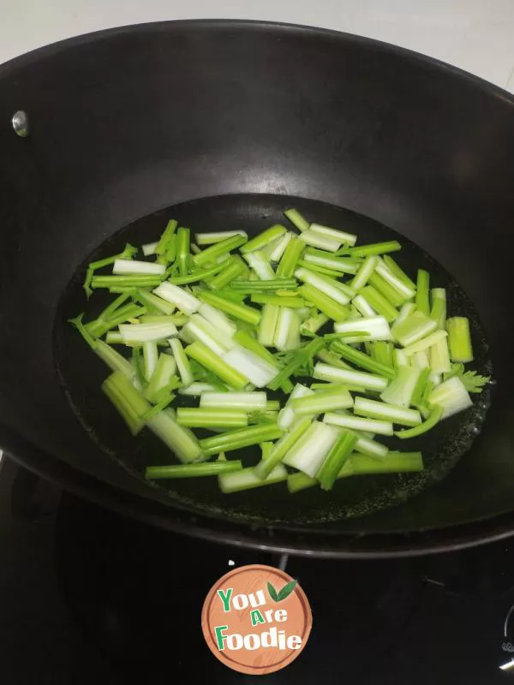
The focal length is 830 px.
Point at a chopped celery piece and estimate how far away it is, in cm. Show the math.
Pixel: (192, 470)
Opposite edges: (145, 473), (242, 466)
Size in the image = √((242 − 145)² + (473 − 466)²) = 97 px
Physical size ≈ 4.9 cm
Distance from the camera = focal length × physical size ÷ size in the image = 830 × 4.9 ÷ 97 = 41.9 cm
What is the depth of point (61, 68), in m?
0.46
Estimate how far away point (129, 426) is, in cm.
44.0
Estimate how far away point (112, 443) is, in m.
0.43
